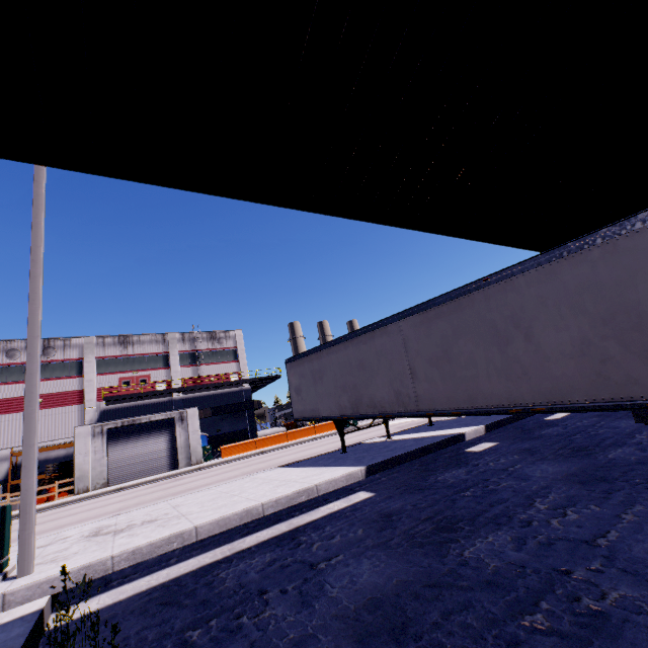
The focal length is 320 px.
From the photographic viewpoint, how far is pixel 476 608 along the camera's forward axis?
3199 millimetres

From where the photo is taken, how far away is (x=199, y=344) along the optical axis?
39.9 m

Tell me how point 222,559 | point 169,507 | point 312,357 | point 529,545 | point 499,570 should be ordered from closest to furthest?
point 499,570 < point 529,545 < point 222,559 < point 169,507 < point 312,357

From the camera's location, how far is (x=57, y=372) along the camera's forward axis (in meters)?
32.2

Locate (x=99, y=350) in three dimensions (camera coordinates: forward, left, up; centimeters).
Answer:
(3450, 2388, -286)

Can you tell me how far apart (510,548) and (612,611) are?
132 centimetres

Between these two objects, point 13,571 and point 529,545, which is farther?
point 13,571

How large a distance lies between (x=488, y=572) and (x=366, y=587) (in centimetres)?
143

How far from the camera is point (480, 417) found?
523 inches

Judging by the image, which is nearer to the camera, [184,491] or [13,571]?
[13,571]

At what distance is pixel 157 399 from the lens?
35.6 m

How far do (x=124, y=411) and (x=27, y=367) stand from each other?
32.8 metres

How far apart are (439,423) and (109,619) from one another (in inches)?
520

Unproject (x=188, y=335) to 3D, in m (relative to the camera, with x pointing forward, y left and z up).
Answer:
(39.66, 16.54, -1.43)

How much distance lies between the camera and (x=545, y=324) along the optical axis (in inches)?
234

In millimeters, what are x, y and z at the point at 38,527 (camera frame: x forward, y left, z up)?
(12789, 11250, -8013)

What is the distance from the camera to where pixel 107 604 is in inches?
181

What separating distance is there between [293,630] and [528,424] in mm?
11649

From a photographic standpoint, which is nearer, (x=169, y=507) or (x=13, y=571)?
(x=13, y=571)

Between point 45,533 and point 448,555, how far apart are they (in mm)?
13399

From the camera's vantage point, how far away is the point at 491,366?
22.4 ft

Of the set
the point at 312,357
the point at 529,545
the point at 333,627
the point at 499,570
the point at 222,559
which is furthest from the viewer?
the point at 312,357

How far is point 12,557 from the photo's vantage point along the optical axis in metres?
6.66
